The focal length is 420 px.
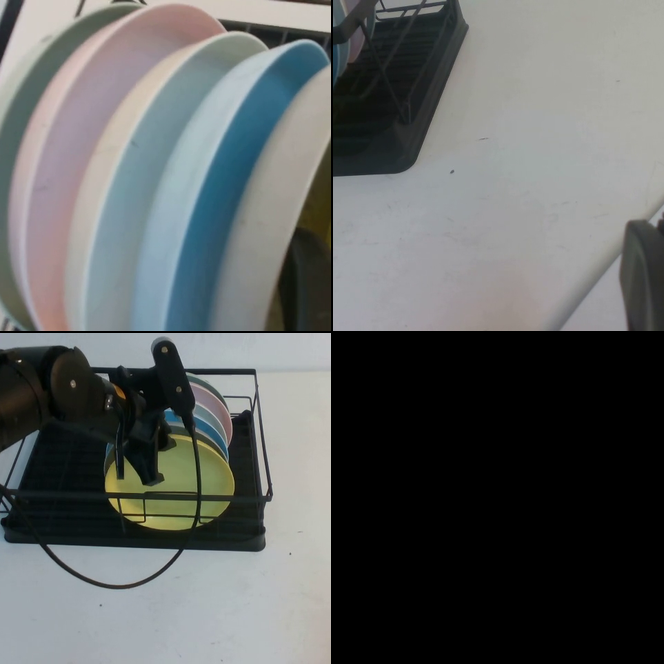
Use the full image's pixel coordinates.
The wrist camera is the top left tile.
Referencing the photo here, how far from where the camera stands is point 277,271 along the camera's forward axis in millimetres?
104

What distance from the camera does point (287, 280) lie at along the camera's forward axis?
101mm

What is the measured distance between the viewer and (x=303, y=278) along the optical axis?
0.087 meters

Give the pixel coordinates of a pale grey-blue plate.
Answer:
(146, 207)

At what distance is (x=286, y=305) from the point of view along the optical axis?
10.2cm

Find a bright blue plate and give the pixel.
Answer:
[235,194]

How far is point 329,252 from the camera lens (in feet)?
0.320
